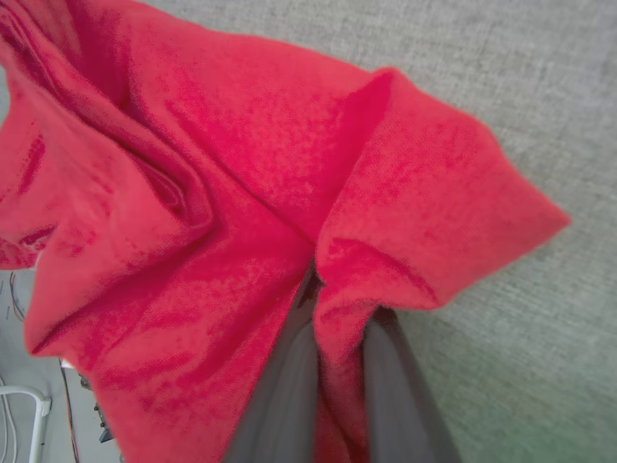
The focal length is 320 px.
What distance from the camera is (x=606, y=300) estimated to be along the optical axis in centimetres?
6.6

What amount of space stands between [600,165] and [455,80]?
39 mm

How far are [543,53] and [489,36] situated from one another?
0.043 ft

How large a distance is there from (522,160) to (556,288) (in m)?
0.032

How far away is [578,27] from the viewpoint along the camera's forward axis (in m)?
0.064

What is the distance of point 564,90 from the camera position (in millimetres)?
67

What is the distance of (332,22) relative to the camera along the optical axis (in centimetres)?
9.5

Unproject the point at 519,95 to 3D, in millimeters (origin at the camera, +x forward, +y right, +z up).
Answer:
(72, 51, 33)

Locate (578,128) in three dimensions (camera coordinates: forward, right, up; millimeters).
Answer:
(67, 61, 23)

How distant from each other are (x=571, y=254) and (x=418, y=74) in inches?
2.35

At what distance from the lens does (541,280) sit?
2.90 inches

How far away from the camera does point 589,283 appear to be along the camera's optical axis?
6.8 centimetres

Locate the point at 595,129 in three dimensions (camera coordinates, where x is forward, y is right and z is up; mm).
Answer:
(65, 64, 23)

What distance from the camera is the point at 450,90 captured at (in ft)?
0.263

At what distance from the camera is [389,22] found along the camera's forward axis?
8.6 cm

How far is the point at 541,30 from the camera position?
0.222 feet
